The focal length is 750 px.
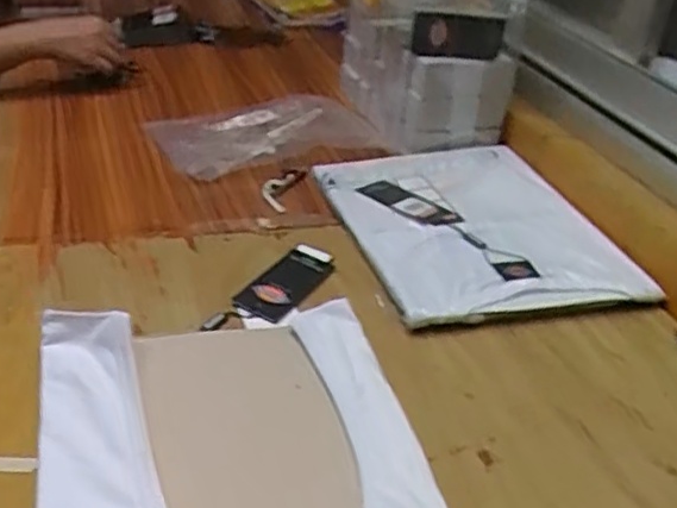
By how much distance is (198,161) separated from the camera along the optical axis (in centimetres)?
93.3

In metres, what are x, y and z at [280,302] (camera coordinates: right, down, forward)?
(-0.053, 0.044, 0.684)

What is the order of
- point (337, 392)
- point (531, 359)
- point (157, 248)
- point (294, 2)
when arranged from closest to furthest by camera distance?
1. point (337, 392)
2. point (531, 359)
3. point (157, 248)
4. point (294, 2)

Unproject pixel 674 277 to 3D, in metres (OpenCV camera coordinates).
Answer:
(0.333, 0.024, 0.759)

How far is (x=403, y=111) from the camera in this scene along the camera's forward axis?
1.016 metres

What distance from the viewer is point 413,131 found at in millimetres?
966

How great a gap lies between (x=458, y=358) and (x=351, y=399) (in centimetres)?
11.3

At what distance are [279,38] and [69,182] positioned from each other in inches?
21.36

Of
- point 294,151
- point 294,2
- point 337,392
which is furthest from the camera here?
point 294,2

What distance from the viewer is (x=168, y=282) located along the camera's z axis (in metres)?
0.730

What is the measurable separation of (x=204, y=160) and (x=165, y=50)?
0.494 meters

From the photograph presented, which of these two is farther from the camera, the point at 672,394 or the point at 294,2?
the point at 294,2

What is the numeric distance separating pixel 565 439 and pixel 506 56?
21.16 inches

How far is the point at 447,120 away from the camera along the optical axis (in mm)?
925

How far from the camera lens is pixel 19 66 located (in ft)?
3.382

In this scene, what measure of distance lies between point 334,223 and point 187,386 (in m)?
0.298

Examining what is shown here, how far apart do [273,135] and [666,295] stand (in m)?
0.493

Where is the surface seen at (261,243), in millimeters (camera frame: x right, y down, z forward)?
(-78, -11, 759)

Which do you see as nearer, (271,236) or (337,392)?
(337,392)

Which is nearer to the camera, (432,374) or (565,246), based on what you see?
(432,374)

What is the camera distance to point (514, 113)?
0.965 meters

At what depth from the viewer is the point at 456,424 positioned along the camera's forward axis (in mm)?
571

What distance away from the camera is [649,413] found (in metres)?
0.607
